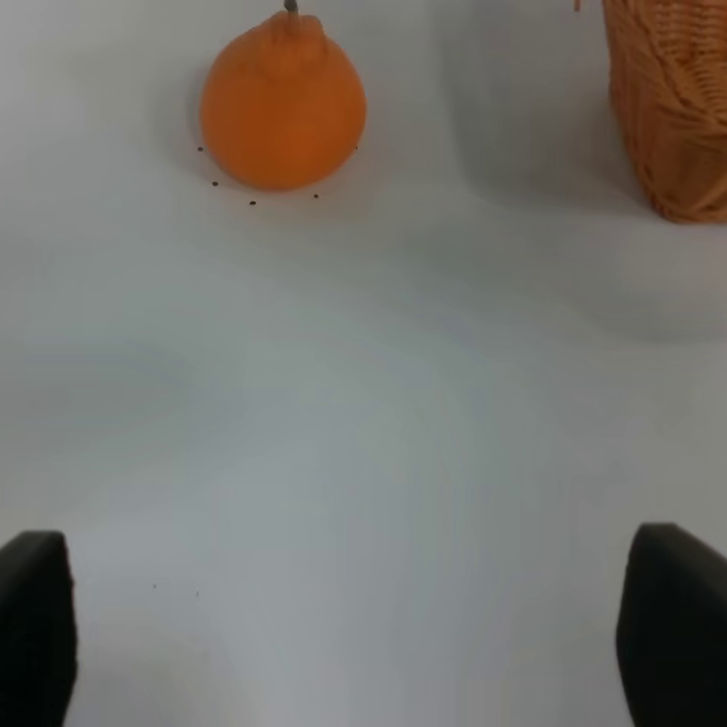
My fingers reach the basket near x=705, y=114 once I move 161 mm to the right, 21 mm up and 305 mm forward.
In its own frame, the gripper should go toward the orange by 21 mm to the left and 18 mm up.
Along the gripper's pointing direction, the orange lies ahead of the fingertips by 351 mm.
